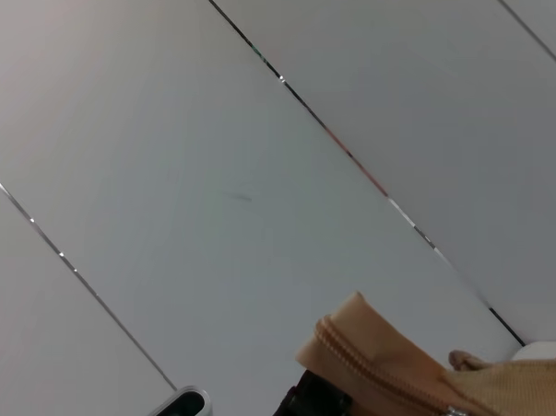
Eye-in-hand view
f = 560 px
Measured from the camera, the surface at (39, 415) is 28in away.
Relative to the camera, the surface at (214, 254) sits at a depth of 30in.
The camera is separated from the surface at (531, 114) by 26in.
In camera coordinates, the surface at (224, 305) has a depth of 30in.
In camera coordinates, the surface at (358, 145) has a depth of 31in.
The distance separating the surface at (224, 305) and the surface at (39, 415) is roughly 10in.
